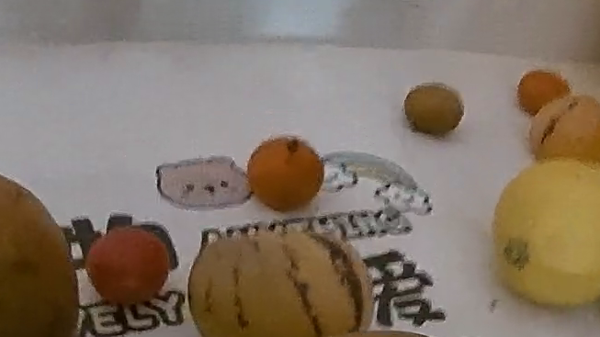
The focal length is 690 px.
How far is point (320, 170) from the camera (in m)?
0.257
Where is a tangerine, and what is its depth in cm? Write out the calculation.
Location: (286, 173)
Endpoints: (259, 202), (309, 144)
Span in the image = sqrt((309 - 259)^2 + (202 - 144)^2) = 77 px
Physical span ≈ 2.9 cm
Depth = focal length * physical span / span in the image = 690 * 2.9 / 77 = 26.0 cm
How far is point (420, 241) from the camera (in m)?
0.270
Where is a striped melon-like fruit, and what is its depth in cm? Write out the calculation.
Location: (280, 299)
Endpoints: (195, 324), (354, 250)
Span in the image = sqrt((354 - 195)^2 + (324 - 250)^2) = 175 px
Physical span ≈ 4.7 cm
Depth = focal length * physical span / span in the image = 690 * 4.7 / 175 = 18.5 cm
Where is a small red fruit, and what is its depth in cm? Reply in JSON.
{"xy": [129, 264], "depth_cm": 19.2}
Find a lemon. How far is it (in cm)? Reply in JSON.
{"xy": [564, 232], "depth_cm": 23.2}
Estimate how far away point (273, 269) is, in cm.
17.1
